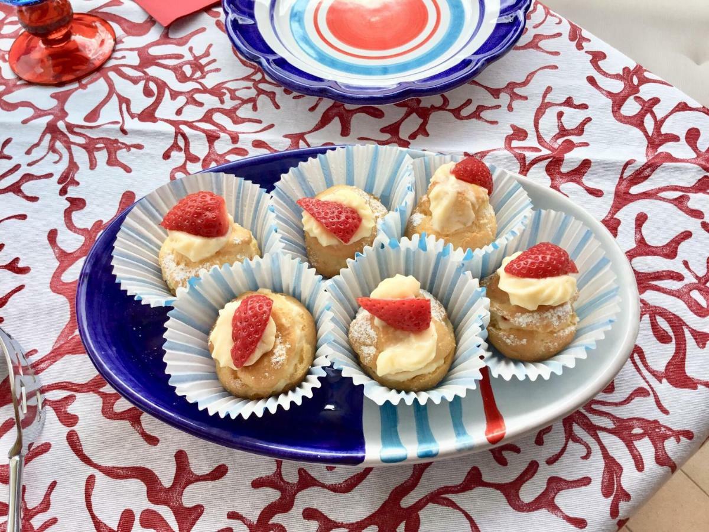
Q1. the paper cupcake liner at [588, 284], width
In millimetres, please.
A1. roughly 82 mm

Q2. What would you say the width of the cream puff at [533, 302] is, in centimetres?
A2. roughly 4.6 cm

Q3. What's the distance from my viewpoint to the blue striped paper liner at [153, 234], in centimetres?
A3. roughly 49.6 cm

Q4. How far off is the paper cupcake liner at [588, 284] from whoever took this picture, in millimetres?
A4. roughly 463 mm

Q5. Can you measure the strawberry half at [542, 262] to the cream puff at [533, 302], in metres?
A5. roughly 0.021 m

